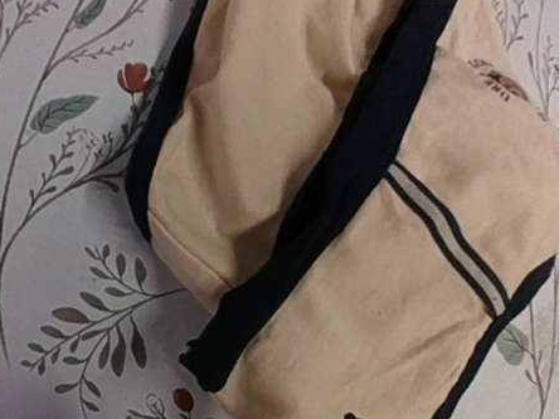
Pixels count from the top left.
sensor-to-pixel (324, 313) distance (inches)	4.5
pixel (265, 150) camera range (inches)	4.9
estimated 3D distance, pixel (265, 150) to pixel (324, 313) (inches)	1.9
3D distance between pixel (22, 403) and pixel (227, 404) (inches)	2.6
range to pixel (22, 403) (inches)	4.3
